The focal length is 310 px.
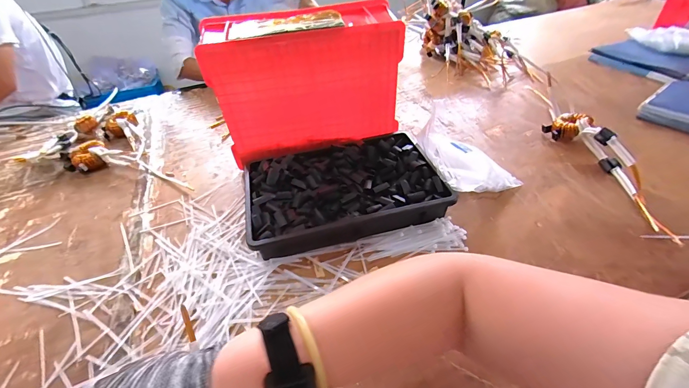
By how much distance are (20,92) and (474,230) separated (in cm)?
149.9

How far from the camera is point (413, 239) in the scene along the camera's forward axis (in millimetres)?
550

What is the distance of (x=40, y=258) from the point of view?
586mm

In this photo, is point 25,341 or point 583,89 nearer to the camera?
point 25,341

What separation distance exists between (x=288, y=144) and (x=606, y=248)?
2.075ft

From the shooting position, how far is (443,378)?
0.39 m

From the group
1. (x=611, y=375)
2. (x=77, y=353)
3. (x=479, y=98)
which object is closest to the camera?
(x=611, y=375)

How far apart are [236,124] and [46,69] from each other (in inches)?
39.73

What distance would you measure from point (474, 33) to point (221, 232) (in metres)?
1.03

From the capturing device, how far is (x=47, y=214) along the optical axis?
2.261 feet

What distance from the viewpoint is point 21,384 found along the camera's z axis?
1.376 ft

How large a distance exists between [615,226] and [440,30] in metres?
0.85

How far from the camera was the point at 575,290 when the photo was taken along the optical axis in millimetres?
234

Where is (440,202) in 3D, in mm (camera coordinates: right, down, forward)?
(170, 15, 554)

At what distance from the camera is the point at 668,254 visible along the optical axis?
1.670 feet

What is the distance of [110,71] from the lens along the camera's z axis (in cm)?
223.6

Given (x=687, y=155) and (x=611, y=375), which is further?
(x=687, y=155)

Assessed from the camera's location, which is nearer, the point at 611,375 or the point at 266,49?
the point at 611,375

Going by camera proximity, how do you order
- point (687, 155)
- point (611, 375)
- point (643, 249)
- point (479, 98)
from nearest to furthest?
1. point (611, 375)
2. point (643, 249)
3. point (687, 155)
4. point (479, 98)

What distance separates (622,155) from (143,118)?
1.25 m

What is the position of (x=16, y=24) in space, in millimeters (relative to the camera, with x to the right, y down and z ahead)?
(-1078, -559, 1029)

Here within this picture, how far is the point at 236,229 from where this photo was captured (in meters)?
0.60

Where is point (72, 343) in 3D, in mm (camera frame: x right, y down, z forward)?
(-396, 218, 455)
